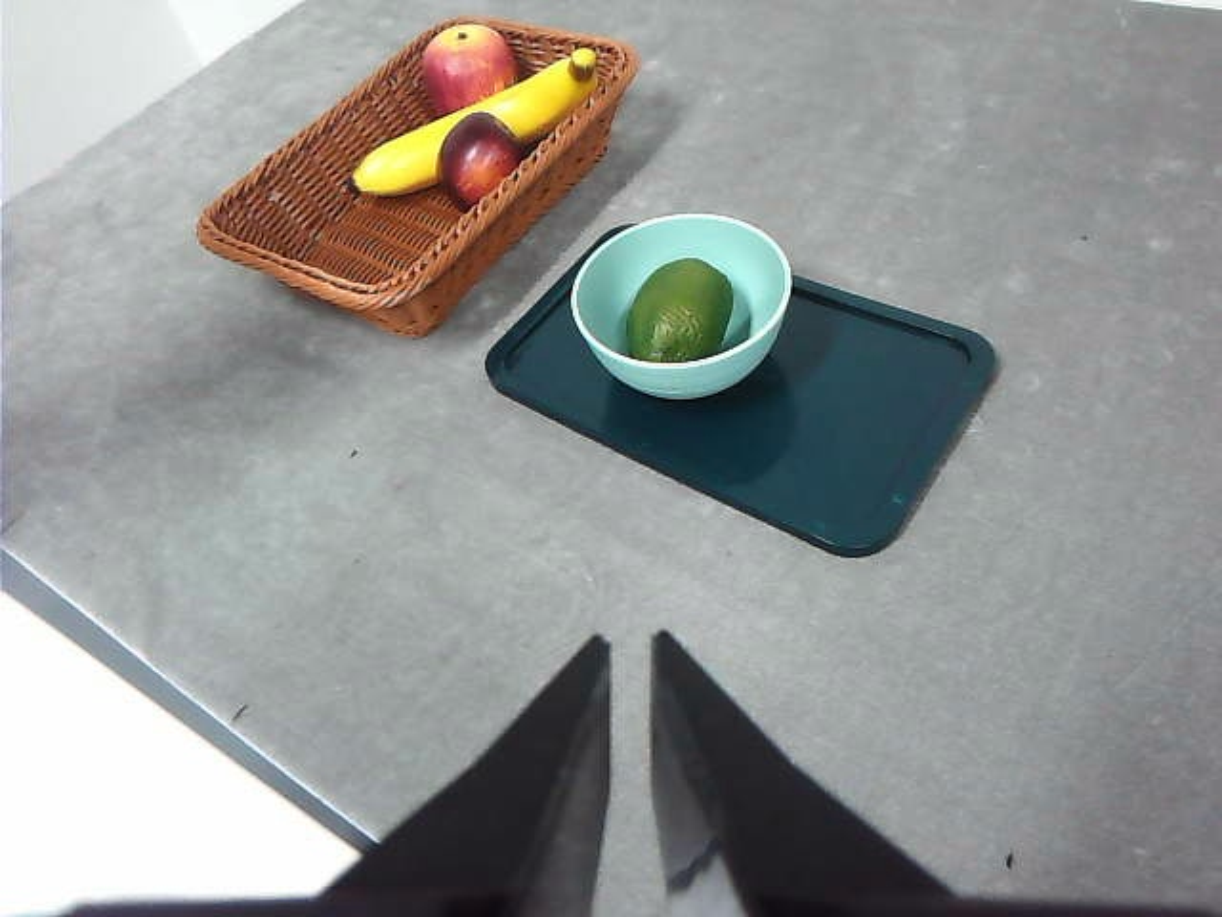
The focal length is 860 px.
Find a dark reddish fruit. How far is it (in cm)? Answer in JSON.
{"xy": [480, 155], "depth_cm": 56.5}
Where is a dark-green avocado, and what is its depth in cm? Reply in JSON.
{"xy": [678, 312], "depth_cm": 46.7}
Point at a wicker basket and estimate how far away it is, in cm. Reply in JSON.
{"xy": [308, 230], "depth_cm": 62.1}
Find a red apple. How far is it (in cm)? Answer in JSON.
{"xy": [468, 63], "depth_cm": 62.6}
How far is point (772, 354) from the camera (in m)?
0.506
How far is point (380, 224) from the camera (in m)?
0.625
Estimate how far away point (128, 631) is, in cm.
45.7
